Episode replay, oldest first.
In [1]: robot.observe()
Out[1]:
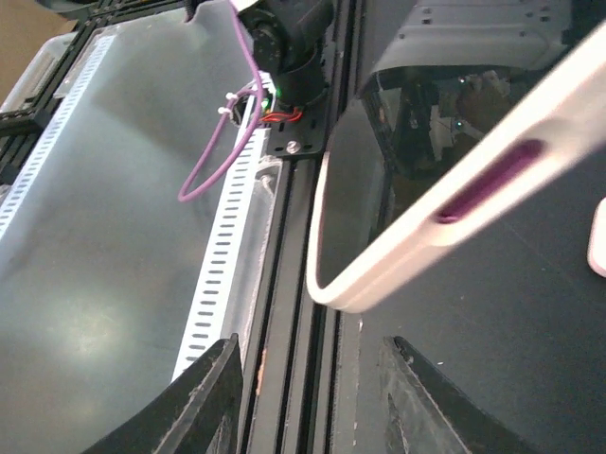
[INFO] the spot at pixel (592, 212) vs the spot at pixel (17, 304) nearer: spot at pixel (592, 212)
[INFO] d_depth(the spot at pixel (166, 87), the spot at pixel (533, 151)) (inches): 21
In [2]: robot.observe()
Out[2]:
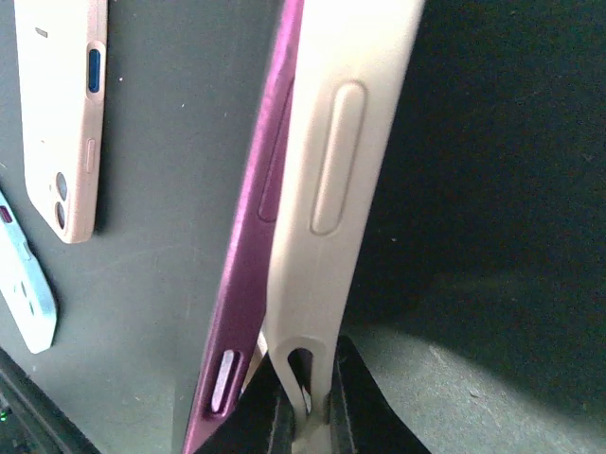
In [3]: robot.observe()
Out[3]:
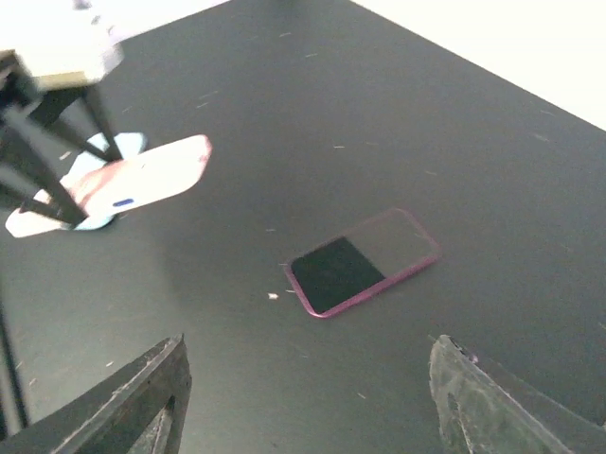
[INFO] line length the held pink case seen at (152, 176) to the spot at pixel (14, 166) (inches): 3
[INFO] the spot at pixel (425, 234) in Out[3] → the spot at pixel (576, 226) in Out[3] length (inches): 7
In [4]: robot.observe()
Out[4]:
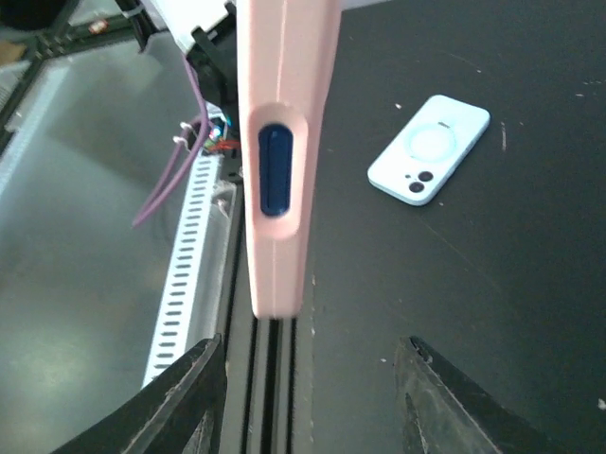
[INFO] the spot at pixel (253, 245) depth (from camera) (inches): 3
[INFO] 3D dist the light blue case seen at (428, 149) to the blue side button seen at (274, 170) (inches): 16
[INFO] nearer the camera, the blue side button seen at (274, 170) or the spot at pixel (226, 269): blue side button seen at (274, 170)
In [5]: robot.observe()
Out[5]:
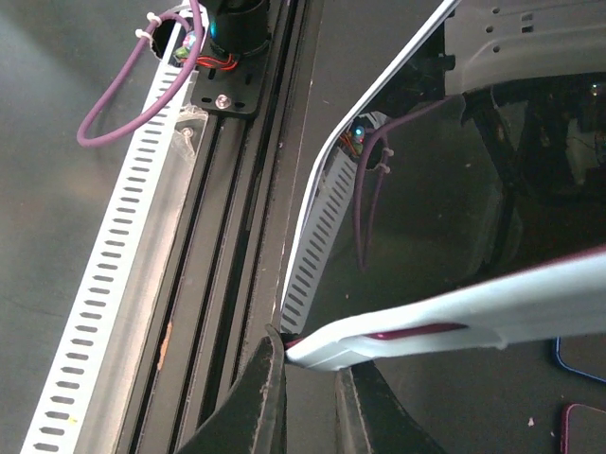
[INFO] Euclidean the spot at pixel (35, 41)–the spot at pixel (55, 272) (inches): 11
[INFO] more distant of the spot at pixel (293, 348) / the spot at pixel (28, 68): spot at pixel (28, 68)
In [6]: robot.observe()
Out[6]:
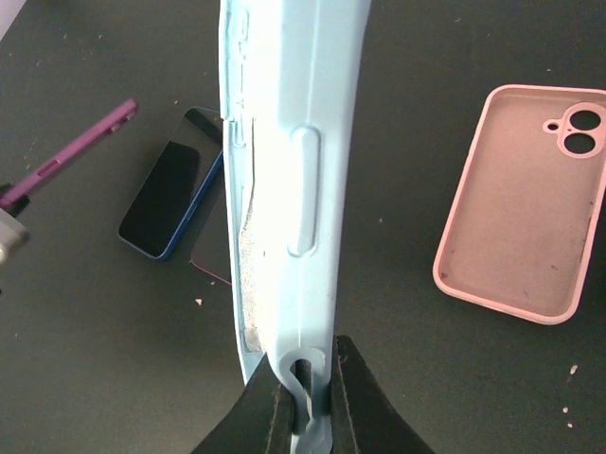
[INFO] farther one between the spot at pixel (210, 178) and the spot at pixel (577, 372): spot at pixel (210, 178)
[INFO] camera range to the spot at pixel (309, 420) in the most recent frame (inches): 3
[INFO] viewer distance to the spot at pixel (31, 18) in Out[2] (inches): 7
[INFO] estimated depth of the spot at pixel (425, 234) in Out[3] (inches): 15
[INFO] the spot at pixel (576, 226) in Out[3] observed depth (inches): 16
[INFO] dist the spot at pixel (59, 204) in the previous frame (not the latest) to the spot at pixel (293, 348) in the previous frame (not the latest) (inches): 14
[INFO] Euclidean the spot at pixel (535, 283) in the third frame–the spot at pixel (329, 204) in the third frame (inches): 9
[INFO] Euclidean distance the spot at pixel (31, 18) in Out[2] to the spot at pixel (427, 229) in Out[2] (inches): 8
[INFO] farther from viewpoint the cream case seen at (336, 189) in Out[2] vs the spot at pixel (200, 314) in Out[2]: spot at pixel (200, 314) in Out[2]
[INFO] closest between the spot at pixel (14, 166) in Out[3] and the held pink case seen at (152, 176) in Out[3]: spot at pixel (14, 166) in Out[3]
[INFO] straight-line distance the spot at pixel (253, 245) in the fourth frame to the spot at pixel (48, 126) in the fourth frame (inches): 29
